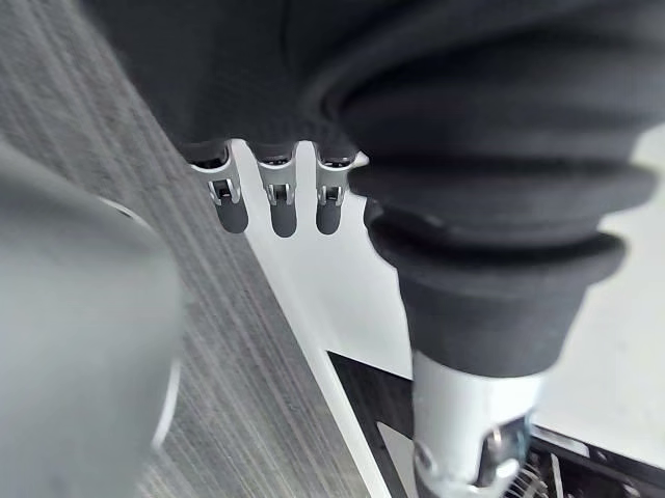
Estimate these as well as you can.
> Less than 40 cm from the camera: is that where the point at (263, 377) is? Return a boolean.
False
> In three-dimensional space, how far apart are the point at (106, 454) and the point at (295, 120)? Use centimeters. Digits only.
15.8
> Which one is deeper in the image, the point at (106, 454) or the point at (375, 123)?
point at (106, 454)
